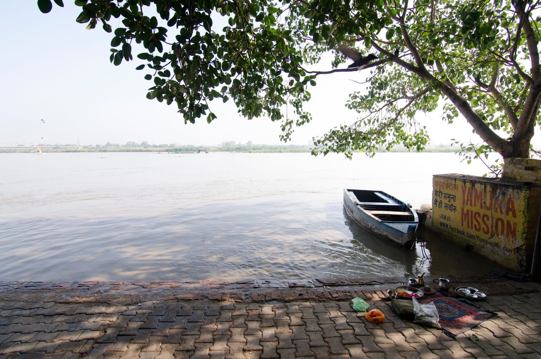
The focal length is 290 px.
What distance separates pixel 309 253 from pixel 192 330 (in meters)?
5.04

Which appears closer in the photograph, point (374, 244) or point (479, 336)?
point (479, 336)

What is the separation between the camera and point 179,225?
11.6 metres

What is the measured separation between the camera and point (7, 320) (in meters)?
3.81

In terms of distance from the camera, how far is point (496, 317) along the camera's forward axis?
3727 millimetres

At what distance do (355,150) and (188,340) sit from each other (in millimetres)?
9341

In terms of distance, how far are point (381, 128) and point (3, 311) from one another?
11.4 metres

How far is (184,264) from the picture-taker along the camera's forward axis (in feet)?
24.4

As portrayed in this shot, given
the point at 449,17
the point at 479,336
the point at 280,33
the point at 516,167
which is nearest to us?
the point at 479,336

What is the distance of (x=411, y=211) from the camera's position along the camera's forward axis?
9.20 meters

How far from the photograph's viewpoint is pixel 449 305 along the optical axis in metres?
4.12

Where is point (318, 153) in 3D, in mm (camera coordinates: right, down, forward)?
(1759, -959, 10688)

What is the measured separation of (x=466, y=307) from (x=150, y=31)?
5383mm

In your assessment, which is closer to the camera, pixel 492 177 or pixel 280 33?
pixel 280 33

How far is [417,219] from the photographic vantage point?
8.36m

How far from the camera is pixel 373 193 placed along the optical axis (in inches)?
524

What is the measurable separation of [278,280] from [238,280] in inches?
28.9

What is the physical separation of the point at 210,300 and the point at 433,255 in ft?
19.6

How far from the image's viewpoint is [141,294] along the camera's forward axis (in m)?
4.70

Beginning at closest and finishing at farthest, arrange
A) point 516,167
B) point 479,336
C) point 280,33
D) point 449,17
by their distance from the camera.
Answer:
1. point 479,336
2. point 280,33
3. point 516,167
4. point 449,17

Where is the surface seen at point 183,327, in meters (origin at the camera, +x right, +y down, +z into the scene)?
(-1.06, 1.81, 3.56)

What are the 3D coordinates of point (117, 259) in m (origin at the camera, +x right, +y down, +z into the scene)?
(-4.09, 2.13, 7.81)

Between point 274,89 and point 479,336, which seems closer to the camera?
point 479,336
